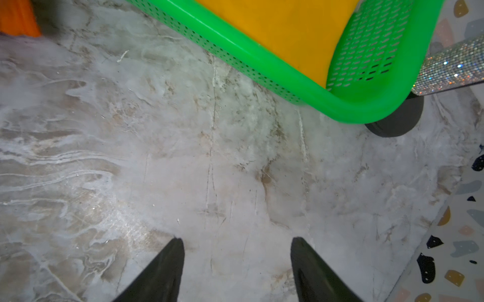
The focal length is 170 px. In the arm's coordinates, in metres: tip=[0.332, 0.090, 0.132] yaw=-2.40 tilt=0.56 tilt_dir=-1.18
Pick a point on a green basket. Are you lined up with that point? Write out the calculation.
Green basket: at (379, 55)
Going straight down, the gripper lands at: (219, 199)
Error right in the picture ≈ 0.158 m
Error up in the picture ≈ 0.148 m
Picture right, in the arm's axes = (cos(yaw), sin(yaw)) = (cos(-2.40), sin(-2.40)) = (-0.737, -0.675)
Picture up, in the arm's axes = (-sin(yaw), cos(yaw)) = (0.675, -0.737)
Move = error right * picture right + error up * picture up = 0.158 * (-0.737, -0.675) + 0.148 * (0.675, -0.737) = (-0.017, -0.216) m
Target = tip + move = (0.332, 0.090) + (-0.017, -0.216) = (0.315, -0.126) m
Distance to move = sqrt((-0.017)^2 + (-0.216)^2) = 0.217 m
Lined up (within 0.02 m)? 0.217 >= 0.02, so no
